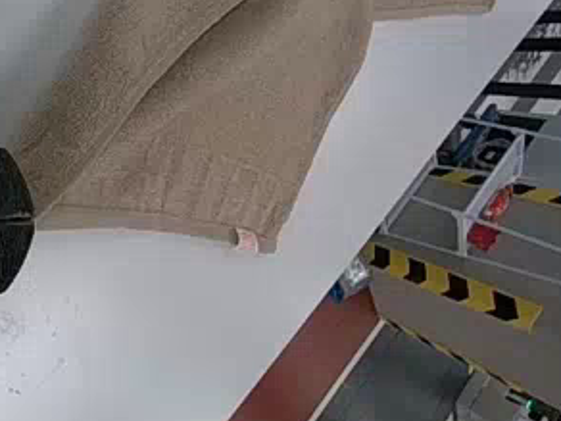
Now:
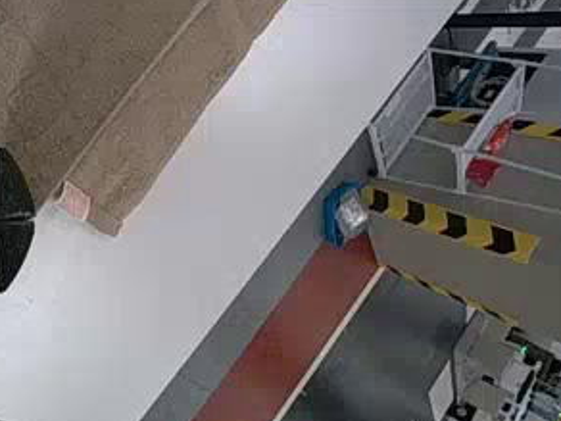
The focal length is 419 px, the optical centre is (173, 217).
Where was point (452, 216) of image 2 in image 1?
[453, 277]
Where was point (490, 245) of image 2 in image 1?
[492, 310]
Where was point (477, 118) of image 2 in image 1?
[478, 179]
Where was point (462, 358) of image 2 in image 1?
[464, 412]
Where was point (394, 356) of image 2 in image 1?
[394, 409]
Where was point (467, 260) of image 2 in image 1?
[470, 323]
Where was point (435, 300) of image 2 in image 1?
[435, 355]
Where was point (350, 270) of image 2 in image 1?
[350, 323]
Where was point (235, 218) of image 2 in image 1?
[235, 345]
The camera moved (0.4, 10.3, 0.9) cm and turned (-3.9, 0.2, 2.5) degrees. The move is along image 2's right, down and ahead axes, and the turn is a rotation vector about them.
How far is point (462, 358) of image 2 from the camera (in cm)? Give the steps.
Same point in image 1: (464, 412)
Lens distortion: small
With the camera's turn undone = (464, 412) rotated by (3.9, -0.2, -2.5) degrees = (461, 366)
Parallax in y = 366 - 358 = 8 px, too small to triangulate
Estimated depth ≈ 576.3 cm
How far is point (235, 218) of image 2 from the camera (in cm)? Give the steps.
Same point in image 1: (235, 345)
Lens distortion: small
With the camera's turn undone = (235, 345) rotated by (3.9, -0.2, -2.5) degrees = (237, 312)
Parallax in y = 312 - 218 = 94 px
Pixels from centre = 312 - 217 = 95 px
Depth = (focal length · move down - pixels from centre · move ahead) / parallax = (419 · 10.3 - 95 · 0.9) / 94 = (4315.7 - 85.5) / 94 = 4230.2 / 94 = 45.0 cm
